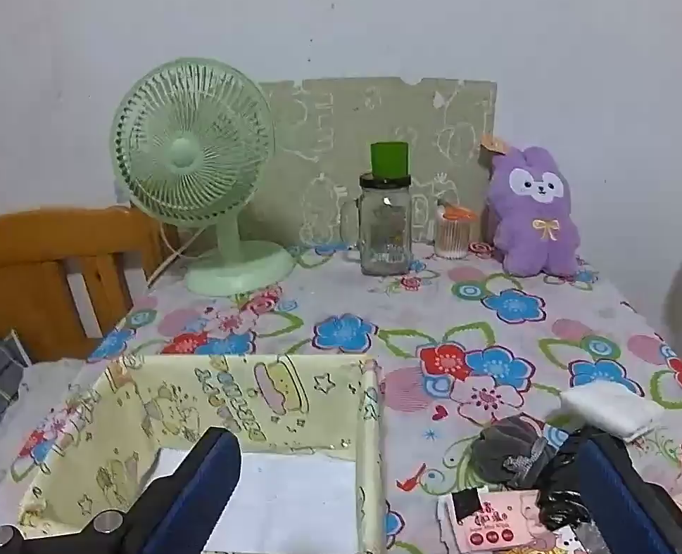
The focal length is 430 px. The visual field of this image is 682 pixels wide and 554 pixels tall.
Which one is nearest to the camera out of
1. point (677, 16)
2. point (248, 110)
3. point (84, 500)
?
point (84, 500)

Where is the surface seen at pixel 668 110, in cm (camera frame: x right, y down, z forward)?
(59.7, -33.6, 59.8)

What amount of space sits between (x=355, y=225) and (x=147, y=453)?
53.6cm

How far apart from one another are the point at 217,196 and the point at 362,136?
0.28 m

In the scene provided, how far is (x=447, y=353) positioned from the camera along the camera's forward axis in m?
0.44

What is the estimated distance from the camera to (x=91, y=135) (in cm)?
69.7

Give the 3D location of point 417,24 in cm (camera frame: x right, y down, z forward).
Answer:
(10.7, -40.8, 60.2)

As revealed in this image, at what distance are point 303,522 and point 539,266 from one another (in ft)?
1.63

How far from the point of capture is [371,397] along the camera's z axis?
24.2 centimetres

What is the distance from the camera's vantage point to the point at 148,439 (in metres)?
0.30

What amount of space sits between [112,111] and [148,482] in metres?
0.66

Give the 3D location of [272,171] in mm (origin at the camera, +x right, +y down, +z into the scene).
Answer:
(-120, -179, 720)

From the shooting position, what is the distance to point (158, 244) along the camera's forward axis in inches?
29.14

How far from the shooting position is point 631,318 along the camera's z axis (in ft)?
1.55

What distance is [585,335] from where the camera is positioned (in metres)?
0.45

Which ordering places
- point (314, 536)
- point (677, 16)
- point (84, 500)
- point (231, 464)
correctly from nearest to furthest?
point (231, 464)
point (84, 500)
point (314, 536)
point (677, 16)

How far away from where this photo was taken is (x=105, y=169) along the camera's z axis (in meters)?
0.72

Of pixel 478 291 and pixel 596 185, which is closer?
pixel 478 291

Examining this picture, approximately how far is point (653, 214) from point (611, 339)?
1.433ft

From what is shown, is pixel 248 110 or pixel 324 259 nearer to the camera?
pixel 248 110

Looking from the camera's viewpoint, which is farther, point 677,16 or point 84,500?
point 677,16

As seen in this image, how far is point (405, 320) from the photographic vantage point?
0.51m

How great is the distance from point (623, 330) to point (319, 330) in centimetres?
37.4
